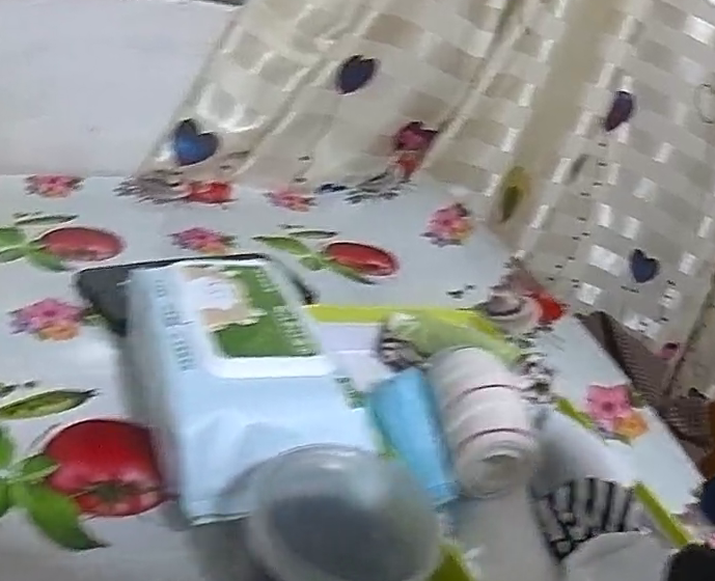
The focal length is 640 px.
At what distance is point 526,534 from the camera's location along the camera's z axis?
271 millimetres

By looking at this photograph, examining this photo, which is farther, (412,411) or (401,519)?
(412,411)

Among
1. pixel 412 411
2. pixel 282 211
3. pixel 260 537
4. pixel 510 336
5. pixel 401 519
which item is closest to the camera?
pixel 260 537

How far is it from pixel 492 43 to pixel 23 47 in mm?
457

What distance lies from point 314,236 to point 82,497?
39.3cm

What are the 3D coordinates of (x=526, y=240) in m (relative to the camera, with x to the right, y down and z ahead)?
(0.197, -0.065, 0.733)

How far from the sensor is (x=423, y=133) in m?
0.685

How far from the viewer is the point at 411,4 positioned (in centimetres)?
55.9

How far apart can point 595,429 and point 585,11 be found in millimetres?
488

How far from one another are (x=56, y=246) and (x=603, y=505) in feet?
1.365

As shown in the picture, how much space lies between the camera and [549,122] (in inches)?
27.78

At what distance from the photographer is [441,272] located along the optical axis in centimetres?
58.4

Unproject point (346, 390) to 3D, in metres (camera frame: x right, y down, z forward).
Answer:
(-0.005, 0.043, 0.276)

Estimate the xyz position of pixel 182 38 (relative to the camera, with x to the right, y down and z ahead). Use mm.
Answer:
(-155, -249, 566)

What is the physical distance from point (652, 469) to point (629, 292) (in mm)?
546

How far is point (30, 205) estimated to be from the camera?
51.4 centimetres

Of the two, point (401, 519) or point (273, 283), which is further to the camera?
point (273, 283)

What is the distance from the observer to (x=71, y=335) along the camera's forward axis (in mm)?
353

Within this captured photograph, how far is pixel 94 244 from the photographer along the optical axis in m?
0.475

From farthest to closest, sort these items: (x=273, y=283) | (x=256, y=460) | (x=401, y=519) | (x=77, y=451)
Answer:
(x=273, y=283), (x=77, y=451), (x=256, y=460), (x=401, y=519)

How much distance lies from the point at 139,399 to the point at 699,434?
2.088ft

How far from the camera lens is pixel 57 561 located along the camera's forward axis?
0.214m

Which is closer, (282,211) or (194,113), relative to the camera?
(194,113)
